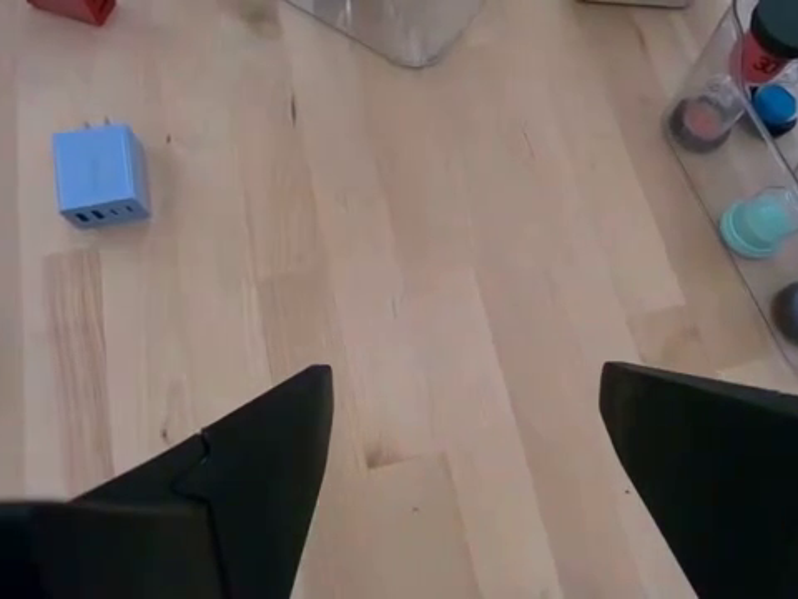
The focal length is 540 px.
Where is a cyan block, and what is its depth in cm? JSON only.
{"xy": [98, 152], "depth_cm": 33.2}
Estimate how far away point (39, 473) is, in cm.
30.1
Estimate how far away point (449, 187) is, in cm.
38.3
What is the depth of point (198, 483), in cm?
6.1
